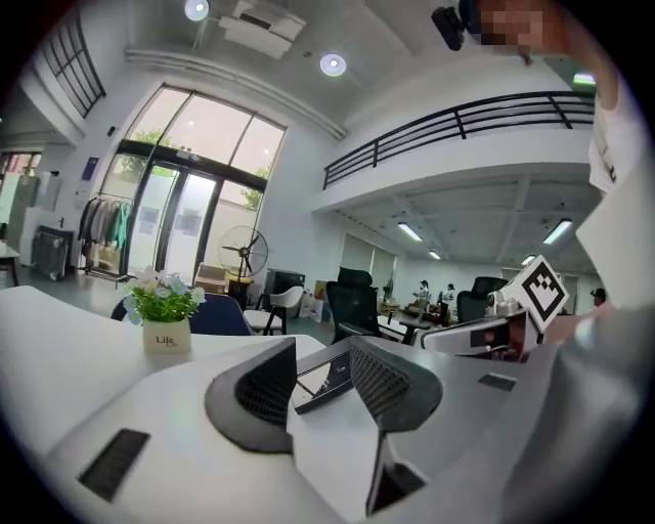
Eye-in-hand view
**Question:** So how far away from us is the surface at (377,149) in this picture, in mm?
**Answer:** 2460

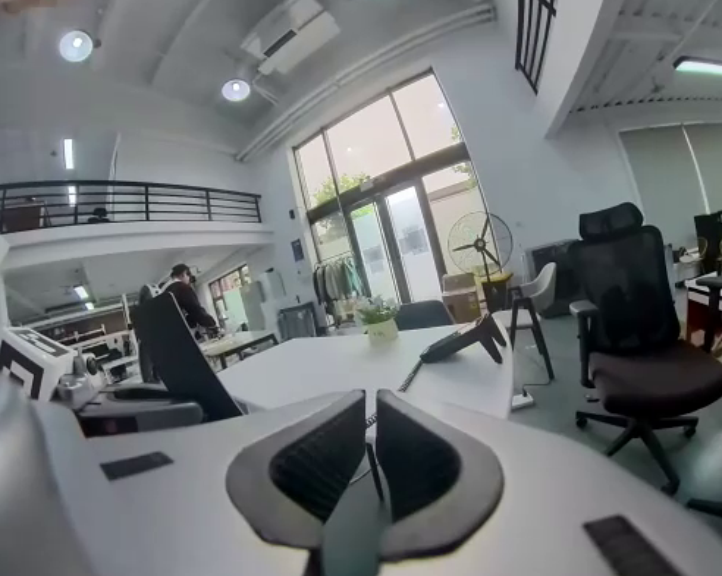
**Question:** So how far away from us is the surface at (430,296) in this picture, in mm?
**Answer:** 3826

